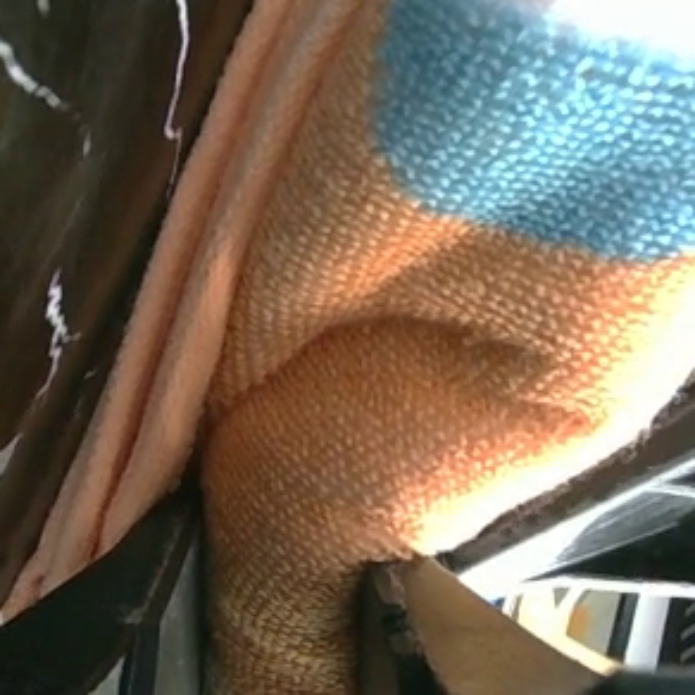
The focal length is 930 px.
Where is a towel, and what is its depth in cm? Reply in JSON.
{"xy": [562, 67], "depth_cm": 8.0}
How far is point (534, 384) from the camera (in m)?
0.101
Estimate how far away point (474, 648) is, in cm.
7.9
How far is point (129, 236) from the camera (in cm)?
10.1
